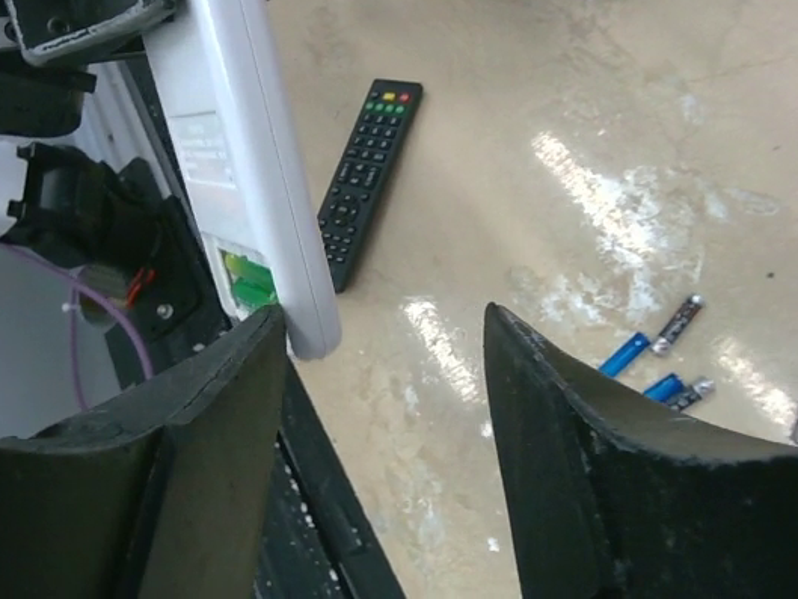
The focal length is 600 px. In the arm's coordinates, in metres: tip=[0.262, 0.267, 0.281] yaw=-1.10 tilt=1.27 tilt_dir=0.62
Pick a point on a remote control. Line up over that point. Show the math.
Remote control: pixel (359, 183)
Spot straight below the gripper: (574, 406)
Gap right in the image ≈ -0.141 m
Gap up in the image ≈ 0.175 m
Image right, in the arm's axes = (cos(yaw), sin(yaw)) = (cos(-1.10), sin(-1.10)) = (0.454, -0.891)
Image up, in the arm's axes = (-sin(yaw), cos(yaw)) = (0.891, 0.454)
Move = gap right · image right + gap up · image up = -0.141 · (0.454, -0.891) + 0.175 · (0.891, 0.454) = (0.092, 0.205) m
New position = tip + move = (0.262, 0.267) + (0.092, 0.205) = (0.354, 0.472) m
Distance to move = √(0.092² + 0.205²) = 0.225 m
Lined up before the move (within 0.02 m)? 0.225 ≥ 0.02, so no
